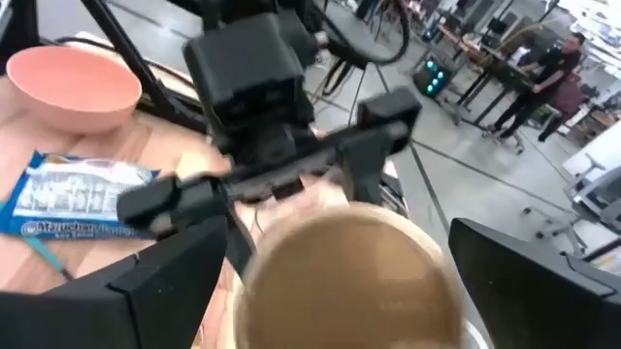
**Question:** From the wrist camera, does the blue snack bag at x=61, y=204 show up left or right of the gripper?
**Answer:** left

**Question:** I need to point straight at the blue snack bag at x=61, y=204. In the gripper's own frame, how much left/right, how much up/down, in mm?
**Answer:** left 289 millimetres, then down 96 millimetres

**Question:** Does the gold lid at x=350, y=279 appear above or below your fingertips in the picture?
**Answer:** below

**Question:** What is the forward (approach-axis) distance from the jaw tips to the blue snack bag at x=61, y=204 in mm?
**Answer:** approximately 220 millimetres

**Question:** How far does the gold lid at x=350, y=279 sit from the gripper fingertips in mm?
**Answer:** approximately 27 millimetres

